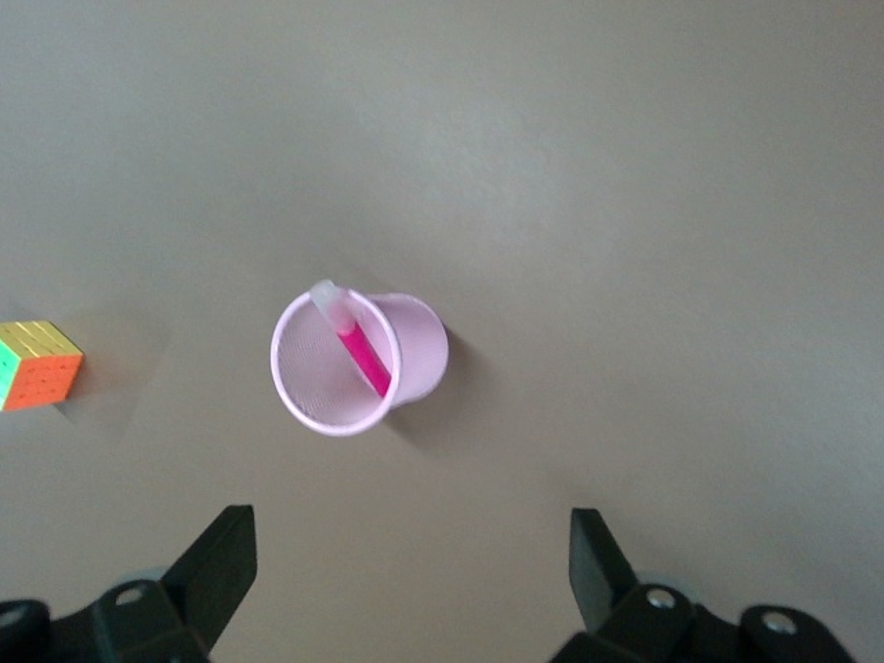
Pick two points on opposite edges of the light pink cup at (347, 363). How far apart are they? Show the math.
True span ≈ 12.1 cm
Endpoints: (271, 363), (446, 363)
Span in the image = 446 - 271 = 175 px
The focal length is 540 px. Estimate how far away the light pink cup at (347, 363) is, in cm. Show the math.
Depth = focal length × true span / span in the image = 540 × 12.1 / 175 = 37.3 cm
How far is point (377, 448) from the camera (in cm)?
42.0
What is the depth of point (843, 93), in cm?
30.2
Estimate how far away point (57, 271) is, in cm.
52.8
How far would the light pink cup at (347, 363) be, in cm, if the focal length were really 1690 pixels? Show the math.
Depth = focal length × true span / span in the image = 1690 × 12.1 / 175 = 116.9 cm
